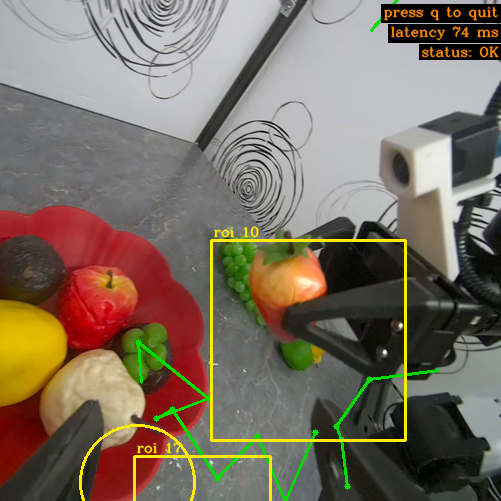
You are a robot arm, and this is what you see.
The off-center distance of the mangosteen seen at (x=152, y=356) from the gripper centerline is 2 inches to the left.
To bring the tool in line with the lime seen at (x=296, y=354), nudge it right.
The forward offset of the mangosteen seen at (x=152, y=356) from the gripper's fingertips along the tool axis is 5 inches.
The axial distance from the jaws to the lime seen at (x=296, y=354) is 11 inches.
